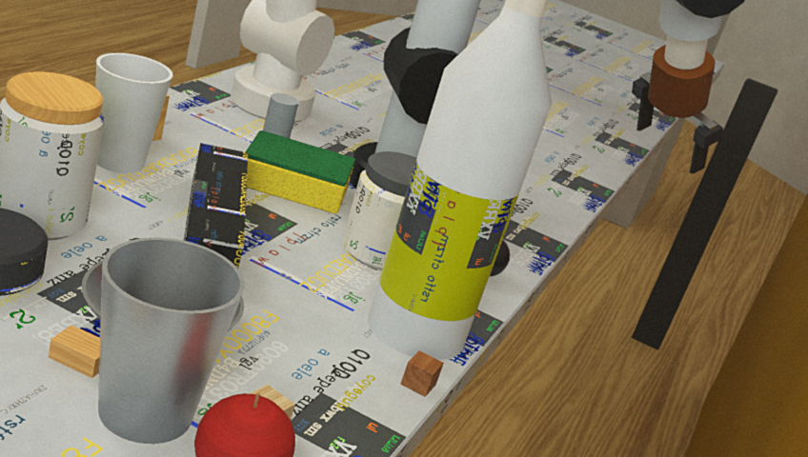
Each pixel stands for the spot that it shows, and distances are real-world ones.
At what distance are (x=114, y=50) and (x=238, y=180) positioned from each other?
2.66 m

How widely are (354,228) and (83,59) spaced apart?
101.91 inches

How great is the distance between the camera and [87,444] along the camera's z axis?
2.215ft

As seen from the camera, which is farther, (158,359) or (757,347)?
(757,347)

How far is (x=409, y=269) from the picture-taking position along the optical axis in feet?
2.78

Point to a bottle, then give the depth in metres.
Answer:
(464,187), 0.806 metres

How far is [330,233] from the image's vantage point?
1.03m

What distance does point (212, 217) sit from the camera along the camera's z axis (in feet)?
2.97

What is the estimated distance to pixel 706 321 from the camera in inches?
113.78

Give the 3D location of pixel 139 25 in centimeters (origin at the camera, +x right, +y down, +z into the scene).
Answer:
(-95.3, -73.3, 375.8)

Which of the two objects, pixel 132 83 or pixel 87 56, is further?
pixel 87 56

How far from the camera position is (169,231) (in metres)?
0.95

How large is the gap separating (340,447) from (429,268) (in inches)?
6.70

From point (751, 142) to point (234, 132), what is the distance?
5.174 feet

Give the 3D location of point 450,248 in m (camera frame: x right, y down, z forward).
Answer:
(0.037, 0.016, 0.829)

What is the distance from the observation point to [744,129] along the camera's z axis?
2405 mm

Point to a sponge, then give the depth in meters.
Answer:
(298, 171), 1.055 meters

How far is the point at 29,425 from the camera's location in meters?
0.68

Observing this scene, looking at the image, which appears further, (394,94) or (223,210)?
(394,94)
